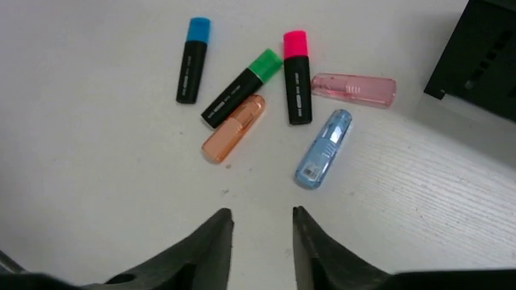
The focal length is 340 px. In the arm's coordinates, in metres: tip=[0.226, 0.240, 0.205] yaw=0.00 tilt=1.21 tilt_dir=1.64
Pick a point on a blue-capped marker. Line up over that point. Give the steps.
Blue-capped marker: pixel (196, 46)
Going straight down, the gripper lands at: (307, 253)
Error right in the picture: about -0.114 m
Error up in the picture: about 0.231 m
Picture right, in the arm's axes = (cos(yaw), sin(yaw)) = (cos(0.00), sin(0.00)) = (1.000, 0.000)
Picture up, in the arm's axes = (-sin(yaw), cos(yaw)) = (0.000, 1.000)
Move = error right * picture right + error up * picture up = -0.114 * (1.000, 0.000) + 0.231 * (0.000, 1.000) = (-0.114, 0.231) m
New position = tip + move = (0.226, 0.240) + (-0.114, 0.231) = (0.112, 0.471) m
Distance to move = sqrt((-0.114)^2 + 0.231^2) = 0.258 m
Lined up before moving (within 0.02 m)? 0.258 >= 0.02, so no
